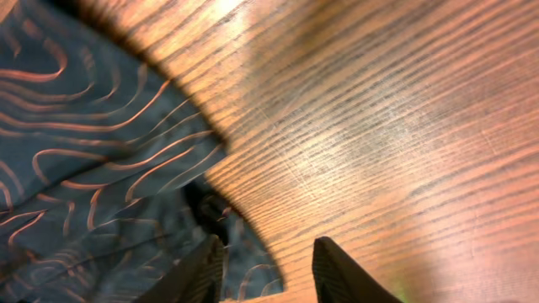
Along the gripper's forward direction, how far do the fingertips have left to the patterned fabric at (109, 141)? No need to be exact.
77 mm
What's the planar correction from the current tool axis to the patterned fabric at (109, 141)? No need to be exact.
94 mm left / 8 mm up
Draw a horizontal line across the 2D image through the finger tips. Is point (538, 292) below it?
yes
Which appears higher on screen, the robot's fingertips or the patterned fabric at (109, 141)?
the patterned fabric at (109, 141)
